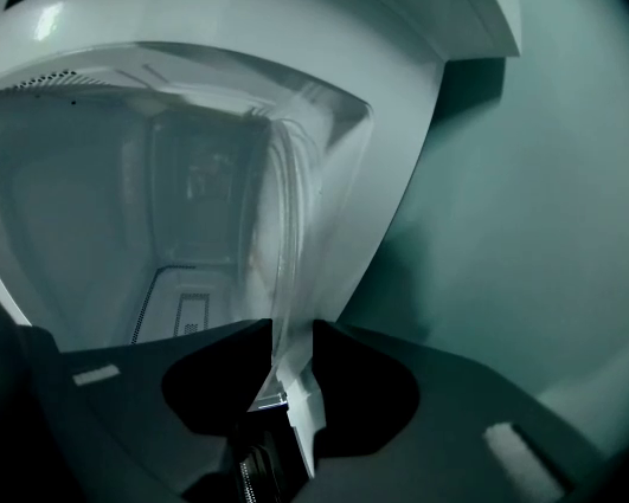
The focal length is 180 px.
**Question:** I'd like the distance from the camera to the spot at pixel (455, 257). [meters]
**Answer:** 0.072 meters

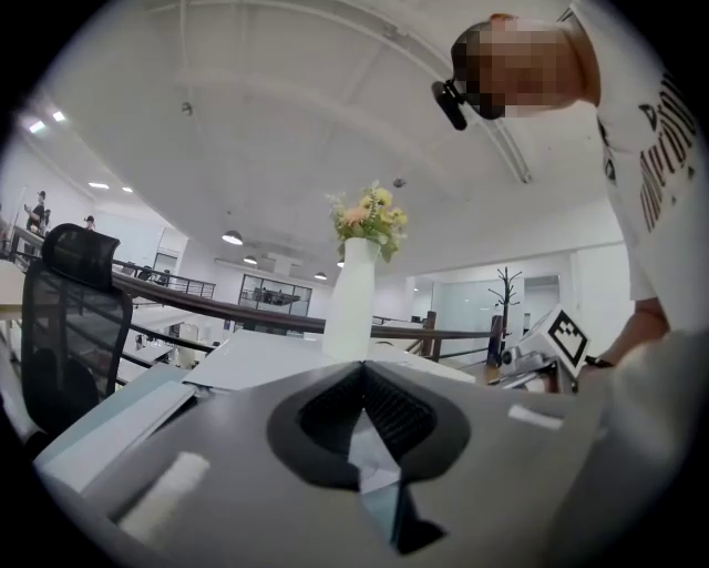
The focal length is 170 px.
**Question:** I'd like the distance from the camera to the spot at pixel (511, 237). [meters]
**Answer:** 1.951 meters

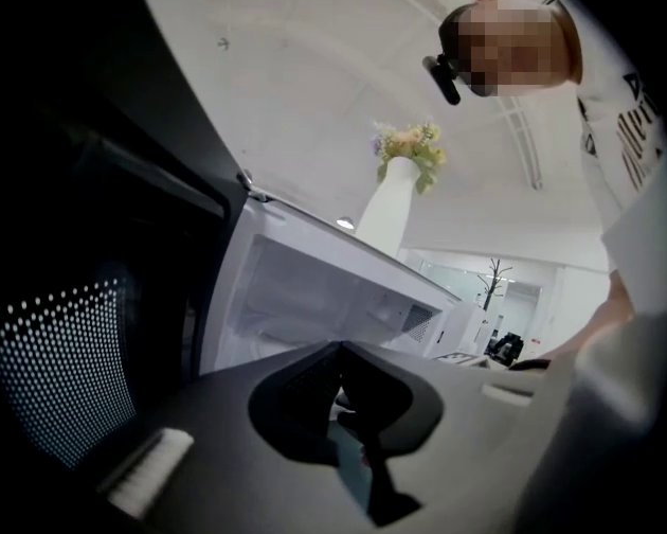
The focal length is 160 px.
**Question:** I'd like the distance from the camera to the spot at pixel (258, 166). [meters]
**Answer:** 4.012 meters

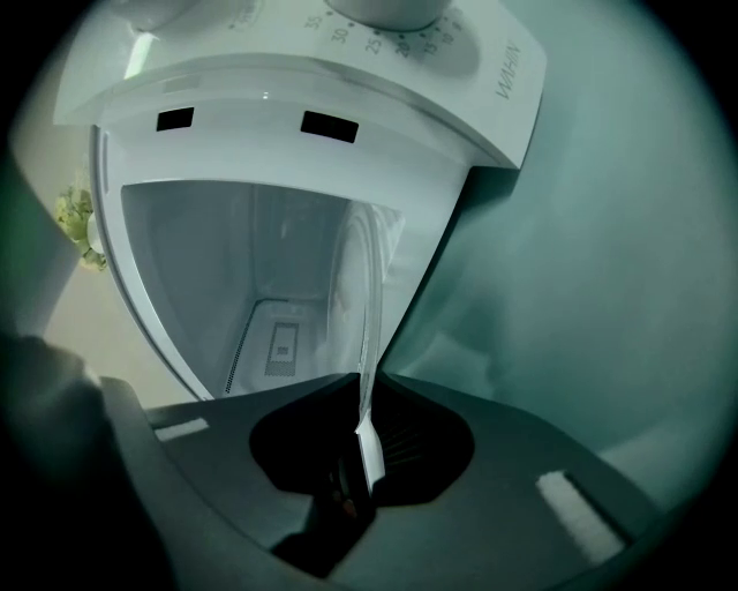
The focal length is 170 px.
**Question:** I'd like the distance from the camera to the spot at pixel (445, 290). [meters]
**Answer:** 0.122 meters

